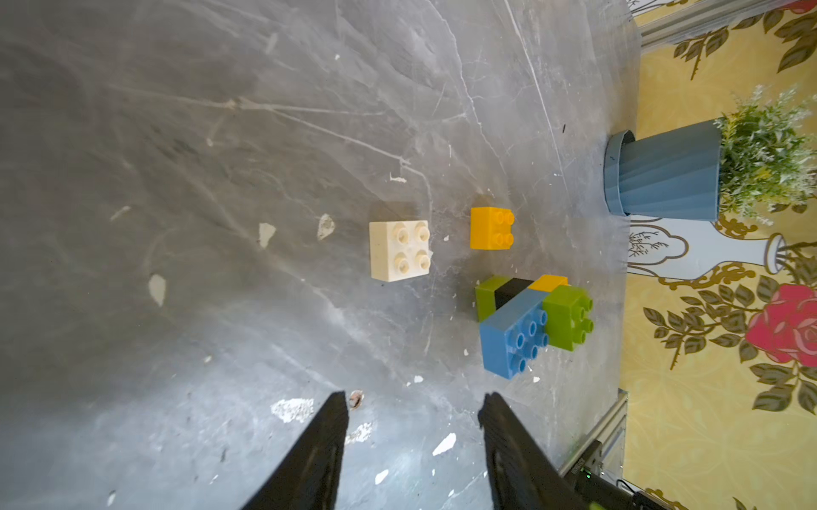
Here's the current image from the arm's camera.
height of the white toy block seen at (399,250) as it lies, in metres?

It stands 0.023 m high.

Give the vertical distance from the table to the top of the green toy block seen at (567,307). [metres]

Its top is 0.081 m up.

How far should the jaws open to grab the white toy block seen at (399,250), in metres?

0.035 m, roughly.

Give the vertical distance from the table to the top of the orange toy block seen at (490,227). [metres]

Its top is 0.023 m up.

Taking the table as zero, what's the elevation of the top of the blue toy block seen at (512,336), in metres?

It reaches 0.062 m.

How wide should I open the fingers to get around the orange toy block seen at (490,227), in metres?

It's about 0.033 m across.

